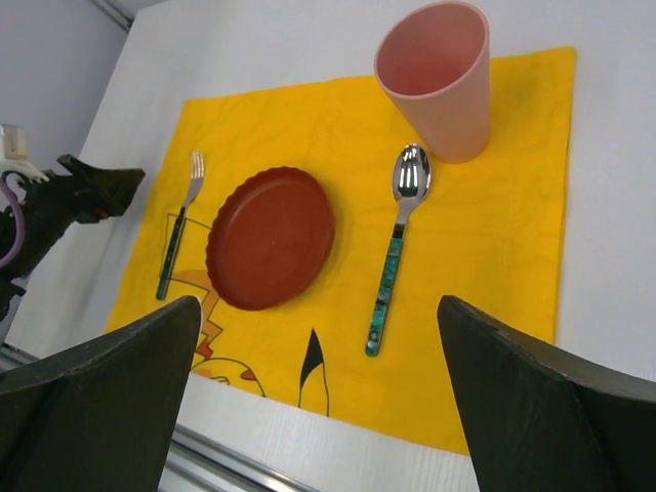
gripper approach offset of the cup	27.1 cm.
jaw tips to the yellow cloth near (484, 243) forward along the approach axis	15.5 cm.
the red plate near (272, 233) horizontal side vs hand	Left.
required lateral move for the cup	Right.
